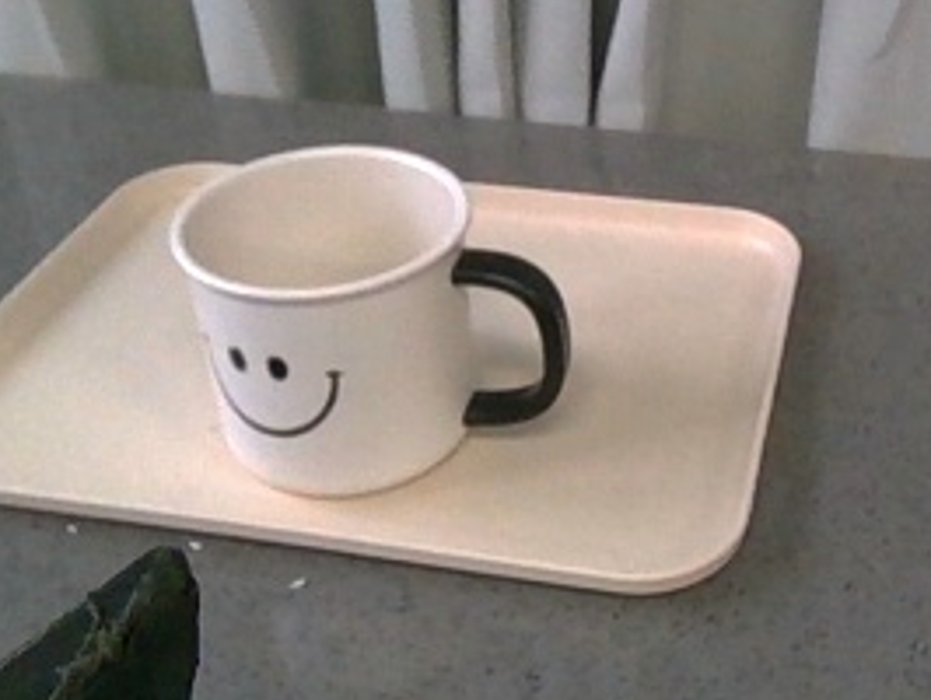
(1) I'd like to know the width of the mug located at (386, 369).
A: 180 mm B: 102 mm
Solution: B
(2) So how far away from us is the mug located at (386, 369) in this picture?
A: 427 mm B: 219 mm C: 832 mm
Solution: A
